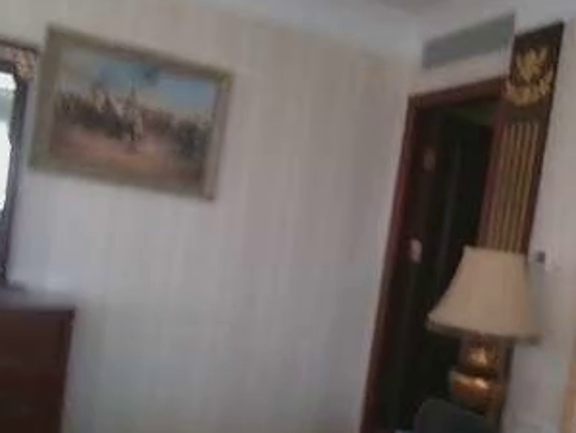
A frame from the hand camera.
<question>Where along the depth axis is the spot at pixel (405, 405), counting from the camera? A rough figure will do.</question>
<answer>368 centimetres.</answer>
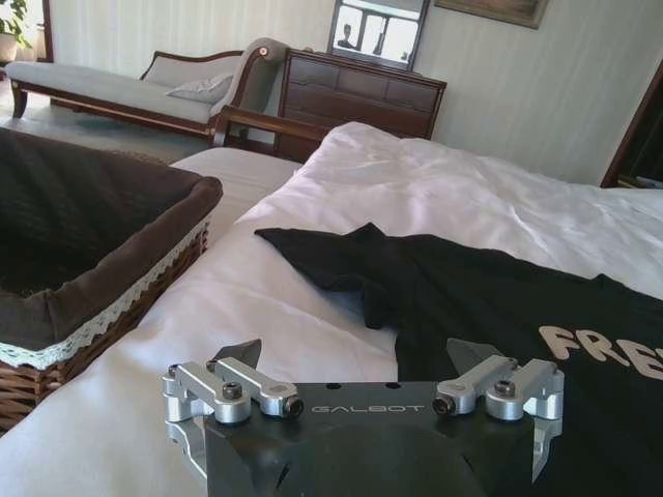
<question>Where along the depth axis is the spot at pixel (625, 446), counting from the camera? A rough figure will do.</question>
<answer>27 centimetres.</answer>
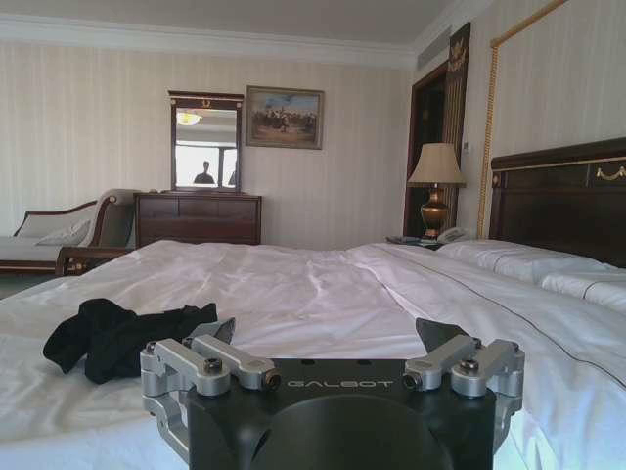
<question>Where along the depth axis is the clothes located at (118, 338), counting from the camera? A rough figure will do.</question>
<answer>62 centimetres.</answer>
